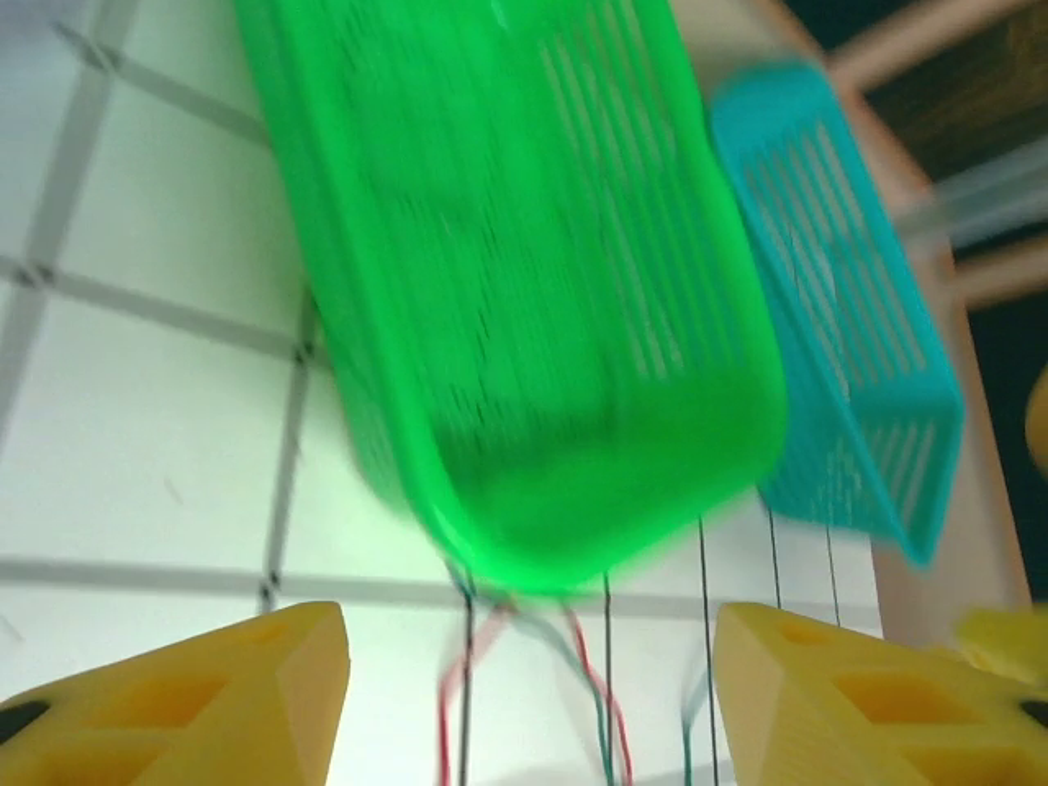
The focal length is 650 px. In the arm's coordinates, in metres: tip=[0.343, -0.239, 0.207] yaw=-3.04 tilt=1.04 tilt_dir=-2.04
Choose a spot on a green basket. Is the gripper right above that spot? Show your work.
Green basket: pixel (547, 326)
Going straight down, the gripper lands at: (154, 630)
Offset right in the image ≈ 0.184 m
Offset up in the image ≈ 0.176 m
Image right, in the arm's axes = (cos(yaw), sin(yaw)) = (cos(-3.04), sin(-3.04)) = (-0.995, -0.101)
Image up, in the arm's axes = (-sin(yaw), cos(yaw)) = (0.101, -0.995)
Move = offset right × image right + offset up × image up = 0.184 × (-0.995, -0.101) + 0.176 × (0.101, -0.995) = (-0.165, -0.194) m
Goal = tip + move = (0.343, -0.239) + (-0.165, -0.194) = (0.178, -0.433) m
Length of the move = √((-0.165)² + (-0.194)²) = 0.255 m
Lined up (within 0.02 m)? 0.255 ≥ 0.02, so no
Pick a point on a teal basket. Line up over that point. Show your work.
Teal basket: pixel (868, 462)
Going straight down, the gripper lands at: (154, 630)
Offset right in the image ≈ 0.372 m
Offset up in the image ≈ 0.105 m
Image right, in the arm's axes = (cos(yaw), sin(yaw)) = (cos(-3.04), sin(-3.04)) = (-0.995, -0.101)
Image up, in the arm's axes = (-sin(yaw), cos(yaw)) = (0.101, -0.995)
Move = offset right × image right + offset up × image up = 0.372 × (-0.995, -0.101) + 0.105 × (0.101, -0.995) = (-0.360, -0.142) m
Goal = tip + move = (0.343, -0.239) + (-0.360, -0.142) = (-0.017, -0.381) m
Length of the move = √((-0.360)² + (-0.142)²) = 0.387 m
Lined up to begin with (within 0.02 m)? 0.387 ≥ 0.02, so no
